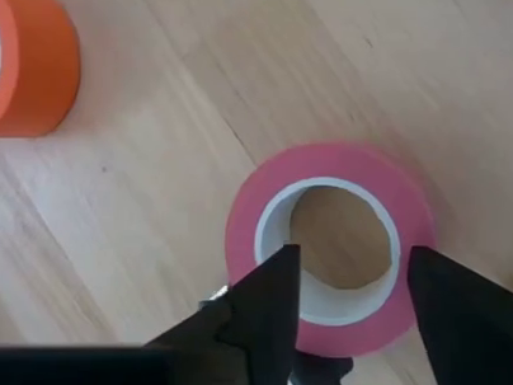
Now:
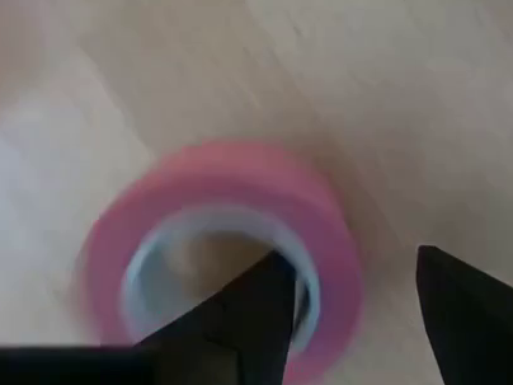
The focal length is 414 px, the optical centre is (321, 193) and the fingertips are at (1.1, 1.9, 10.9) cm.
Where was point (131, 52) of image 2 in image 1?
[224, 66]
